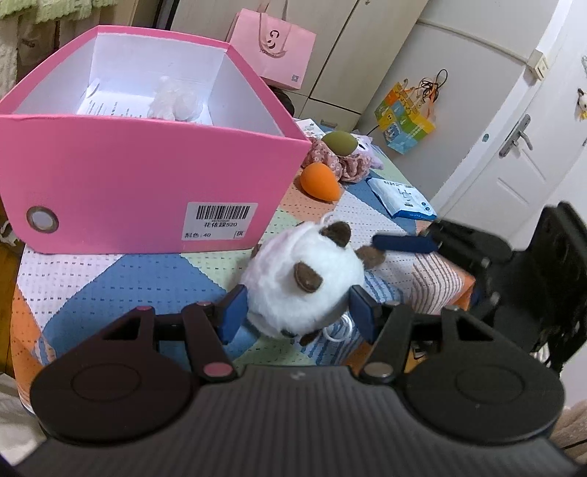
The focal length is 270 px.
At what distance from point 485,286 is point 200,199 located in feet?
0.68

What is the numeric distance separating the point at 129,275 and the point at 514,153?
1290 millimetres

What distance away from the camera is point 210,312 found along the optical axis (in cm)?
10.5

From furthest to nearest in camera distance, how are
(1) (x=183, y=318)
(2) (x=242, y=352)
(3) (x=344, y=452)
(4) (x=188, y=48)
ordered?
(4) (x=188, y=48) → (2) (x=242, y=352) → (1) (x=183, y=318) → (3) (x=344, y=452)

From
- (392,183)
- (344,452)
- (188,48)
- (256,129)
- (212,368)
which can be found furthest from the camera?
(392,183)

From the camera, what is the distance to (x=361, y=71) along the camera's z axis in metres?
1.15

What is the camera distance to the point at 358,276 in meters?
0.16

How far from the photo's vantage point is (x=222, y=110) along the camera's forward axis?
0.32 meters

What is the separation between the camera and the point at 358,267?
160mm

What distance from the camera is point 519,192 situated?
1044mm

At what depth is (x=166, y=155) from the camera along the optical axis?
0.13 m

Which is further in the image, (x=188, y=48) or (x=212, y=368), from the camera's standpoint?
(x=188, y=48)

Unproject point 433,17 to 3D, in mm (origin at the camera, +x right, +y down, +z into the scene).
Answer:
(673, -1025, 919)

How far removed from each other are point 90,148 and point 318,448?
0.15 m

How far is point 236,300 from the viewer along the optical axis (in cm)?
12.8

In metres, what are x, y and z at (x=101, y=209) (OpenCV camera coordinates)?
(-0.118, -0.010, 0.135)

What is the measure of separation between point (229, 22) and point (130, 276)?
1.03 meters

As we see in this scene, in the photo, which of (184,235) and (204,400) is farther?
(184,235)

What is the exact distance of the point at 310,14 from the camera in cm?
86.3

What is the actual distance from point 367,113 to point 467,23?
739mm

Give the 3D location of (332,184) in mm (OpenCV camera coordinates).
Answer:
(43, -50, 316)

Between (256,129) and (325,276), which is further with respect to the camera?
(256,129)

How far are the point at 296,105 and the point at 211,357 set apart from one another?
1.28 metres
